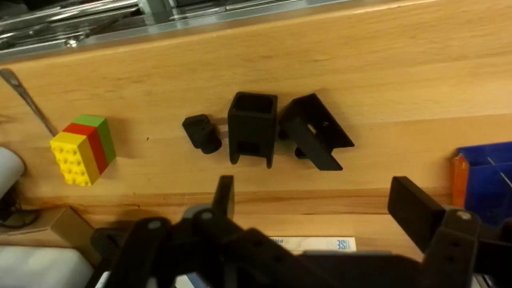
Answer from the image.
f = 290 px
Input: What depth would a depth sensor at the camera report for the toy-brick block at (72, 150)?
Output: roughly 12.7 inches
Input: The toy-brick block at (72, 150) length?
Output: roughly 2.6 inches
